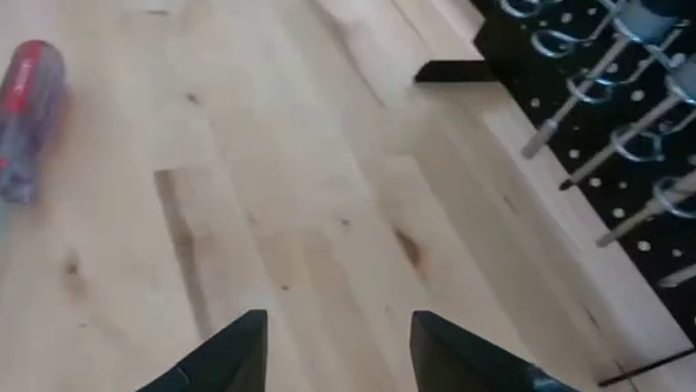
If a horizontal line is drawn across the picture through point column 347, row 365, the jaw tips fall above it.
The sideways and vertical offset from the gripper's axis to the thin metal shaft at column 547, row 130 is 15.4 cm to the right and 2.5 cm up.
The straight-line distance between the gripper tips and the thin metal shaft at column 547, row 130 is 26.0 cm.
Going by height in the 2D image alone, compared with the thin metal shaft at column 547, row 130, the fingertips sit lower.
